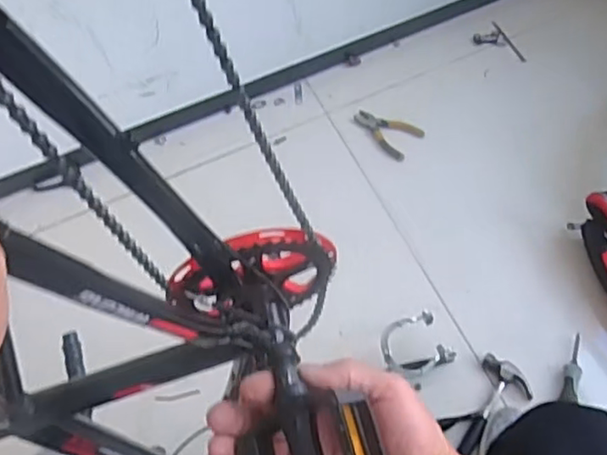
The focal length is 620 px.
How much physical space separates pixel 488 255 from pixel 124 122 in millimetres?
785

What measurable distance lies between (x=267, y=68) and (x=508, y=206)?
0.561 metres

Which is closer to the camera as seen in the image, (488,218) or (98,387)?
(98,387)

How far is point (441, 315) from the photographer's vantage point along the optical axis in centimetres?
108.5

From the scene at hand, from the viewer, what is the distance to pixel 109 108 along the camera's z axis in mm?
1290

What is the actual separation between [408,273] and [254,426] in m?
0.763

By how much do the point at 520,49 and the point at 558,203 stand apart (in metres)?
0.406

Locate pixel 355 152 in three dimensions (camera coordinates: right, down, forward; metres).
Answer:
(0.113, -0.157, 1.294)

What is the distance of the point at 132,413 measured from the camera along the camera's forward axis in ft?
3.527

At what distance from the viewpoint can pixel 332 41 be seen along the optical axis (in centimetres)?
131.6

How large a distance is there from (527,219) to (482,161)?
0.508ft

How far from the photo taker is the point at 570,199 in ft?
3.680

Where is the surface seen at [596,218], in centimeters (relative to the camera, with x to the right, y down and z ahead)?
(50.3, -1.6, 102.7)

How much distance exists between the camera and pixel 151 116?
1333 mm

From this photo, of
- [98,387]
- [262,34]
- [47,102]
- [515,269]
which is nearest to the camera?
[47,102]

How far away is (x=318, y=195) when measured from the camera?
4.180 ft

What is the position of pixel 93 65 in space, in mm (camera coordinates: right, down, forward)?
(-397, -313, 1222)

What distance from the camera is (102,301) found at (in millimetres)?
342

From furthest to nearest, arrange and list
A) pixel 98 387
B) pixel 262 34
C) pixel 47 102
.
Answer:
pixel 262 34 → pixel 98 387 → pixel 47 102

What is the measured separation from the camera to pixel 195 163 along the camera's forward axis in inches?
53.23

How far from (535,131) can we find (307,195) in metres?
0.478

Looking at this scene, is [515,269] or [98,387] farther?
[515,269]

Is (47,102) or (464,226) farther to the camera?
(464,226)
